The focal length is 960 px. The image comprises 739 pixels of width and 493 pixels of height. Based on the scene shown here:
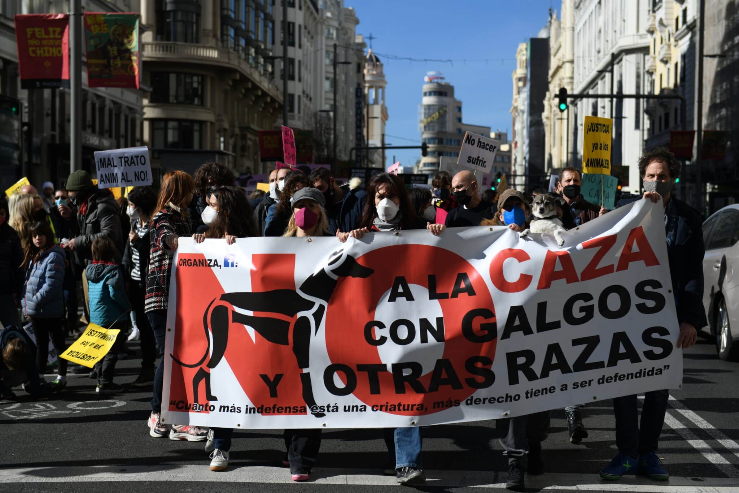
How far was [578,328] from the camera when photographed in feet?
18.9

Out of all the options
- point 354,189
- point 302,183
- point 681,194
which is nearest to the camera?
point 302,183

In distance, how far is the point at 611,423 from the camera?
7551mm

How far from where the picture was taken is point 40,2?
31.8 m

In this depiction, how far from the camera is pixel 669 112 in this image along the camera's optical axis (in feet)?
207

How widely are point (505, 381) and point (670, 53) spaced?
59.8 m

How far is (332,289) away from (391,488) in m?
1.22

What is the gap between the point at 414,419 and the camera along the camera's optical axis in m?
5.63

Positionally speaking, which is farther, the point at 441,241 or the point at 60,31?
the point at 60,31

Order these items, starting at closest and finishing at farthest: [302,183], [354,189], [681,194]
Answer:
1. [302,183]
2. [354,189]
3. [681,194]

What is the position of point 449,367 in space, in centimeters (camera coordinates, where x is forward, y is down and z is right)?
(570, 71, 47)

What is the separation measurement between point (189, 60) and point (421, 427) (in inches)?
1861

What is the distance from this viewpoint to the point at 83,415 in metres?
7.82

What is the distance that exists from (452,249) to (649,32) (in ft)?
226

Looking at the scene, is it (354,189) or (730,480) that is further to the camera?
(354,189)

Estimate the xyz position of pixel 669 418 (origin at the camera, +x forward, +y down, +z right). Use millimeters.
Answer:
(7641, 1365, 2385)

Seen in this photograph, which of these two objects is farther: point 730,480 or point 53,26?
point 53,26

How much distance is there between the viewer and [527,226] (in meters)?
6.77

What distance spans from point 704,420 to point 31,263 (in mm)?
6077

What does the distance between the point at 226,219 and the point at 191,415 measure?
125cm

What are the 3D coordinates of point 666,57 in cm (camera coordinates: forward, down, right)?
(6209, -1221, 1917)

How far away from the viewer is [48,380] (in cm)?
941

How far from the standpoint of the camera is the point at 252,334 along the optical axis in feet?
19.2
